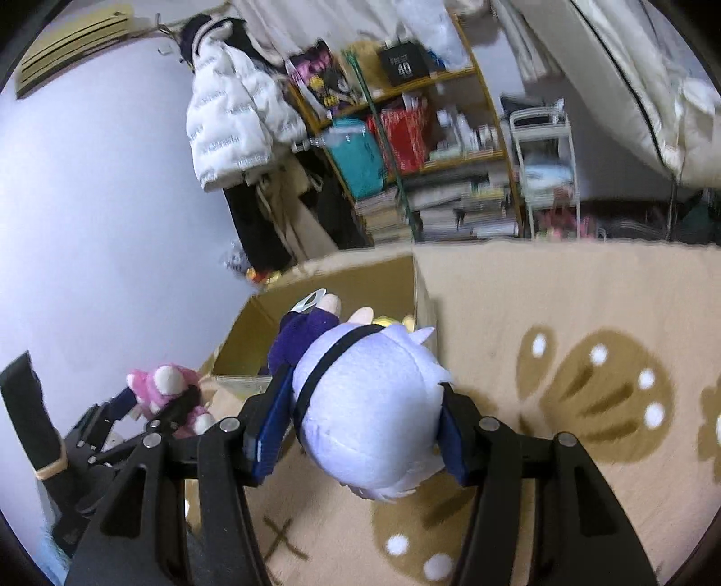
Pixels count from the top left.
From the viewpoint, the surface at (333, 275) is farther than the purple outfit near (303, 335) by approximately 21.4 centimeters.
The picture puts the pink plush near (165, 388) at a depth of 14.2 centimeters.
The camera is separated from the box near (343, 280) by 34.1 centimeters.
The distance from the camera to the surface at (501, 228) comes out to 99.3 centimeters.
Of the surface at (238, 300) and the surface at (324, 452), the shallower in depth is the surface at (324, 452).
